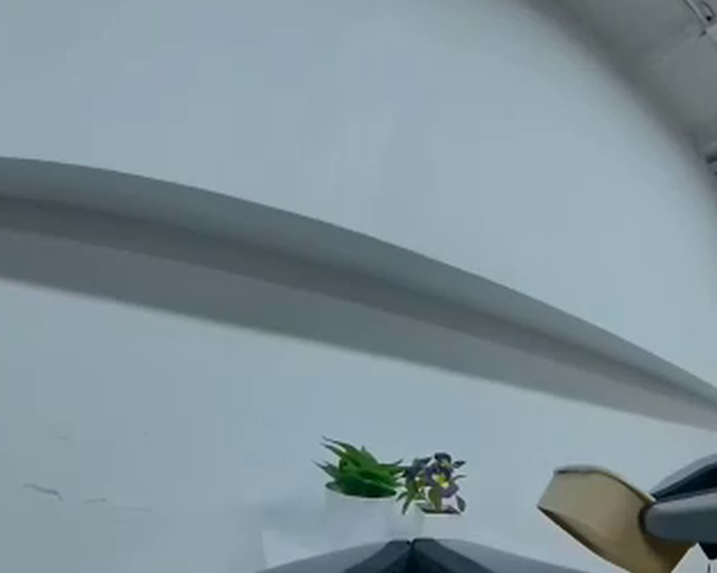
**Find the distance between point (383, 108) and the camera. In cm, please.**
67.1 centimeters.

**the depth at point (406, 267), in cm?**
64.7 centimeters.

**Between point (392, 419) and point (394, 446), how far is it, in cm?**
5.6 centimeters.

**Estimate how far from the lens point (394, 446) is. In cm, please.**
62.7 centimeters.

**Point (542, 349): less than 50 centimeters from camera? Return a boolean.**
False

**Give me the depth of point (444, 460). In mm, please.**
489 millimeters.

